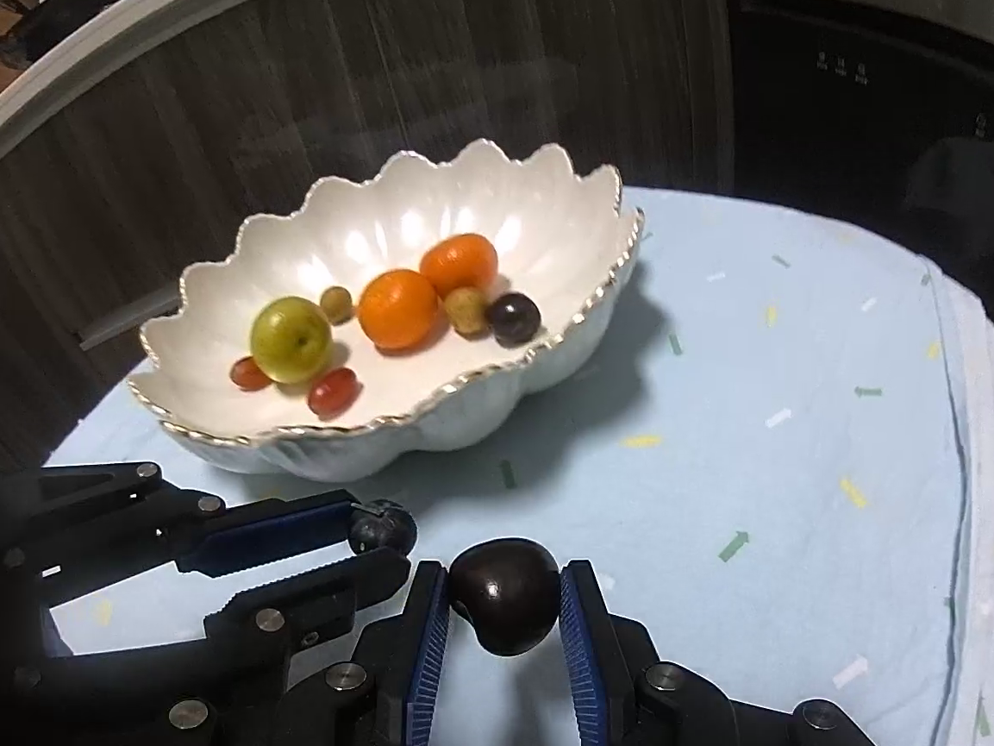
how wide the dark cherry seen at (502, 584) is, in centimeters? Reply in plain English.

The real-world width of the dark cherry seen at (502, 584) is close to 2.5 cm.

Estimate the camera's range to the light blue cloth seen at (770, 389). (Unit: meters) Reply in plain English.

The light blue cloth seen at (770, 389) lies at roughly 0.225 m from the camera.

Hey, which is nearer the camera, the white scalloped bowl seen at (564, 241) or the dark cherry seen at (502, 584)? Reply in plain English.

In the depth comparison of the white scalloped bowl seen at (564, 241) and the dark cherry seen at (502, 584), the closer one is the dark cherry.

